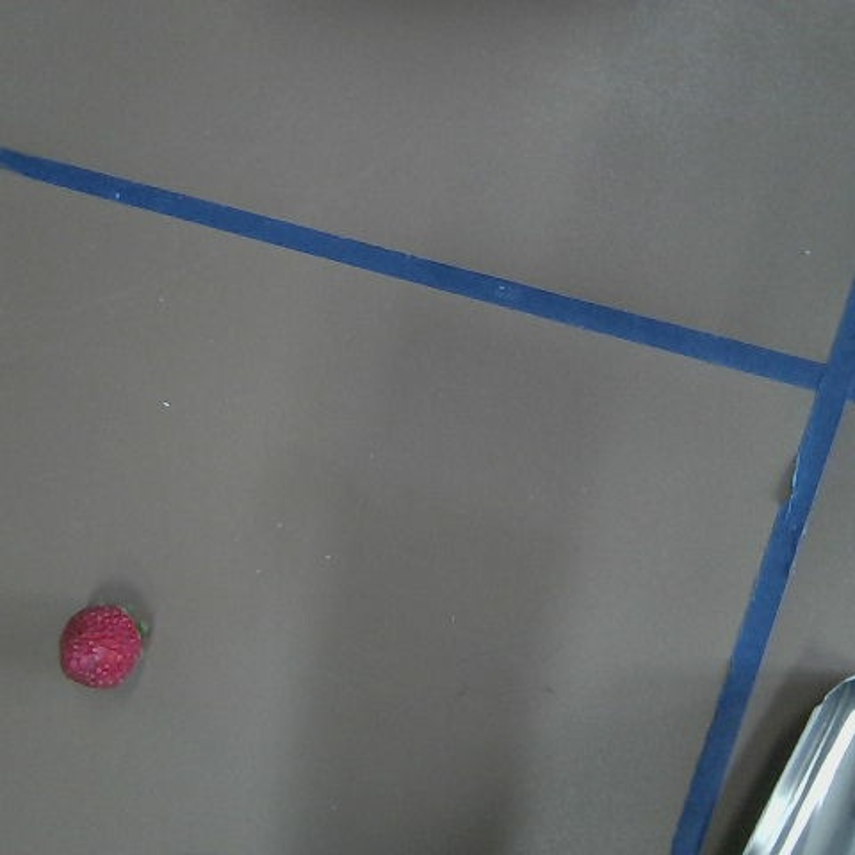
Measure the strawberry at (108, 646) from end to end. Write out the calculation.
Physical span ≈ 3.0 cm
Edge pixels: (59, 646), (141, 646)
Span in the image = 141 - 59 = 82 px
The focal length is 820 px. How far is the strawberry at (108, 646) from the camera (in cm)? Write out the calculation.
Distance = focal length · physical span / span in the image = 820 · 3.0 / 82 = 30.0 cm
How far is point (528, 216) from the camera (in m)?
0.308
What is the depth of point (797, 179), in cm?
29.1
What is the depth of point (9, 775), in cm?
34.5
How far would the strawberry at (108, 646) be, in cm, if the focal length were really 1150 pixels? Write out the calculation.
Distance = focal length · physical span / span in the image = 1150 · 3.0 / 82 = 42.1 cm
